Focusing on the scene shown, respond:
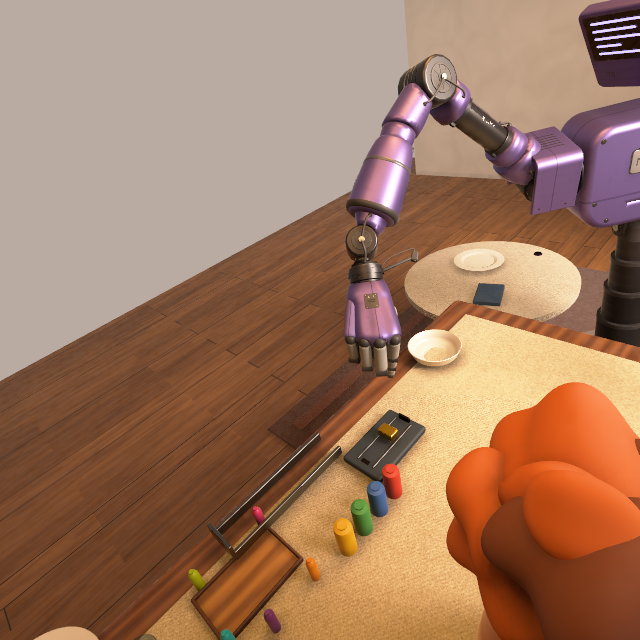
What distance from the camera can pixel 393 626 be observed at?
85.1 centimetres

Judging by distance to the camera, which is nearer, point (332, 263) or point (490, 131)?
point (490, 131)

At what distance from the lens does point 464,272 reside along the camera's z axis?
245.6 cm

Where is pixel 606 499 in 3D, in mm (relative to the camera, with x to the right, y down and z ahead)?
(247, 155, 370)

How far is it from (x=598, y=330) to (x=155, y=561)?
2.102m

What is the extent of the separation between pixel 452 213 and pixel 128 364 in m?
3.333

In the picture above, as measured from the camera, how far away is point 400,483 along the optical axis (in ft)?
3.473

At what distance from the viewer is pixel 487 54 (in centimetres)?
435.3

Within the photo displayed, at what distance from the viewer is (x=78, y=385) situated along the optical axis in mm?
3101

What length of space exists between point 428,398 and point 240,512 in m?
0.641

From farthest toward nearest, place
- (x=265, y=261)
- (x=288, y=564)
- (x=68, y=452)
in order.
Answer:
(x=265, y=261)
(x=68, y=452)
(x=288, y=564)

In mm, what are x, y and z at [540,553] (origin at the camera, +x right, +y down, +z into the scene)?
(201, 212, 390)

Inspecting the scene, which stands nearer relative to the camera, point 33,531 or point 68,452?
point 33,531

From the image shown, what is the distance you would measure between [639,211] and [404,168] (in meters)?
0.842

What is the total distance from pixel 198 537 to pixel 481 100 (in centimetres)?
486.5

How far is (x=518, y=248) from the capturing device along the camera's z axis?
2.564 meters

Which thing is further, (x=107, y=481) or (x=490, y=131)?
(x=107, y=481)

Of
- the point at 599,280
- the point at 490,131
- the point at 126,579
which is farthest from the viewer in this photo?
the point at 599,280

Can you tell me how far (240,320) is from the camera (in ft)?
11.222

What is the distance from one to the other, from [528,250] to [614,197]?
49.35 inches

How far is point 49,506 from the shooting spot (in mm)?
2231

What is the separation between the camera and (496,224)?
156.07 inches

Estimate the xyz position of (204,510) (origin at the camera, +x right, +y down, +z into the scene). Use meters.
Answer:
(-0.547, 0.903, 2.031)
